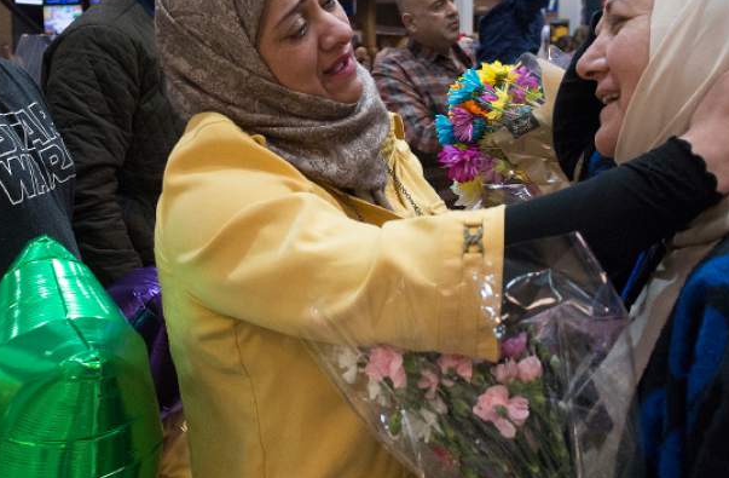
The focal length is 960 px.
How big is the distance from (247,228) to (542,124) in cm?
105

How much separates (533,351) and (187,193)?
1.64 ft

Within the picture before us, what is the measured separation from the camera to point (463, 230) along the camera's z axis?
1088 mm

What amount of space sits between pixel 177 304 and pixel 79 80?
1.46 meters

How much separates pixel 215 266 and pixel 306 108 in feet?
1.27

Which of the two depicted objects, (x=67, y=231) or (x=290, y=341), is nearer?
(x=290, y=341)

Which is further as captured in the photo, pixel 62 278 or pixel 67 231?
pixel 67 231

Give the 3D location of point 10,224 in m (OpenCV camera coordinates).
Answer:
(-0.73, -0.03, 1.99)

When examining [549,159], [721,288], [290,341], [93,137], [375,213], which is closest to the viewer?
[721,288]

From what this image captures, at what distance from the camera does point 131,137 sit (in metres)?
2.71

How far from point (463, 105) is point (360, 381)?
1165 millimetres

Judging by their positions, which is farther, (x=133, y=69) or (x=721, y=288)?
(x=133, y=69)

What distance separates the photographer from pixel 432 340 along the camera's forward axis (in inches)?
42.1

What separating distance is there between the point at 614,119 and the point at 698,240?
25 cm

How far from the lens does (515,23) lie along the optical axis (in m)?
4.47

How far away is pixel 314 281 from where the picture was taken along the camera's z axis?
112 cm

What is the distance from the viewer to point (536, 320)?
1048 millimetres

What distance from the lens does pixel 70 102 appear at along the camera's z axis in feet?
8.49

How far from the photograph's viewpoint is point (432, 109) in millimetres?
4034

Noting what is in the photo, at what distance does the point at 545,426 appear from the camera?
1049 mm

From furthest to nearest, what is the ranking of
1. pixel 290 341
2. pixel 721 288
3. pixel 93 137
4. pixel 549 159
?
pixel 93 137, pixel 549 159, pixel 290 341, pixel 721 288

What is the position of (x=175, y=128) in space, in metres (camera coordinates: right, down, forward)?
(-0.54, -0.32, 2.77)

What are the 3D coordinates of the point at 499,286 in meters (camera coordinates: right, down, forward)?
(0.15, 0.05, 1.05)
